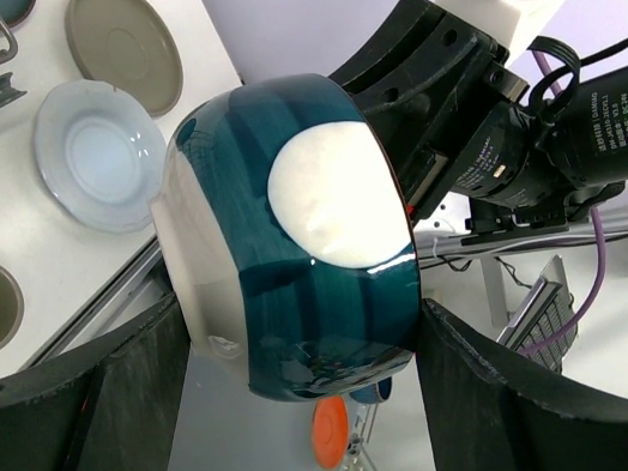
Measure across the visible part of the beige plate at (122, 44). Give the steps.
Actual size ≈ 14.3 cm
Edges: (67, 9), (182, 76)
Apparent size = sqrt((182 - 67)^2 + (76 - 9)^2) = 133 px
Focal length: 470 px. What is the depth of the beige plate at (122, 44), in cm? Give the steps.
Distance from the camera = focal length * actual size / apparent size = 470 * 14.3 / 133 = 50.5 cm
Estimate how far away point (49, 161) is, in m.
0.40
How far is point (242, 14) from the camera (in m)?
0.69
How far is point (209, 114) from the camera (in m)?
0.13
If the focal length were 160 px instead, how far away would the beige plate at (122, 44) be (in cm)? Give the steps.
Distance from the camera = focal length * actual size / apparent size = 160 * 14.3 / 133 = 17.2 cm
